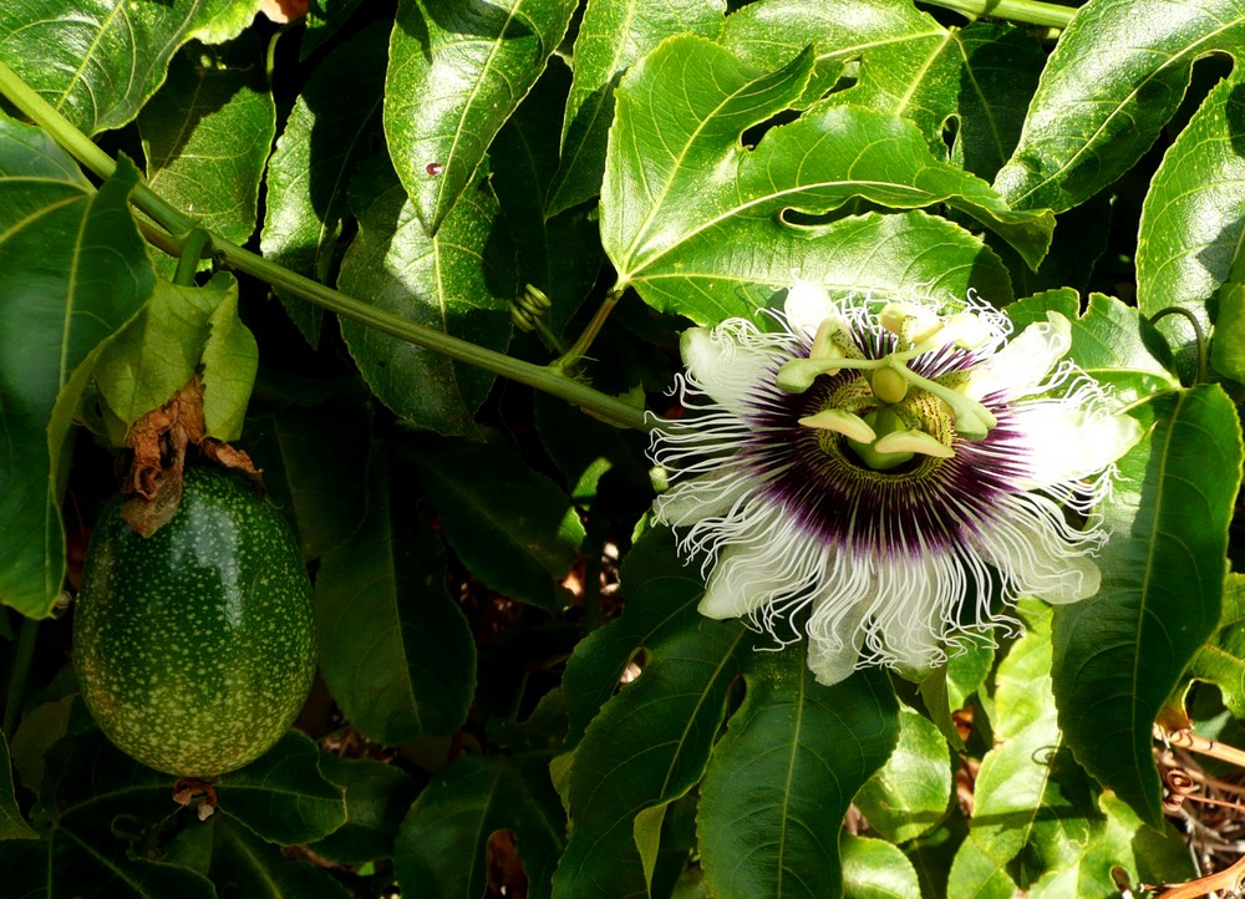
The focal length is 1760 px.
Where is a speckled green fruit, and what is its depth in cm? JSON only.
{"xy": [196, 631], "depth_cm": 27.5}
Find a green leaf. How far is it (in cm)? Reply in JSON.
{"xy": [762, 186], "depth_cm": 30.6}
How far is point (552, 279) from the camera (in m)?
0.327
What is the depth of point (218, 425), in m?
0.280
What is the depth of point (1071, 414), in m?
0.281
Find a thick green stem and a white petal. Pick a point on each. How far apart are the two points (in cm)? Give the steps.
Thick green stem: pixel (433, 339), depth: about 29.5 cm
White petal: pixel (1071, 441), depth: about 27.9 cm
Offset in the image plane: about 10.4 cm
Depth offset = 29.5 - 27.9 = 1.6 cm
Total distance = sqrt(offset in the image plane^2 + depth offset^2) = sqrt(10.4^2 + 1.6^2) = 10.5 cm
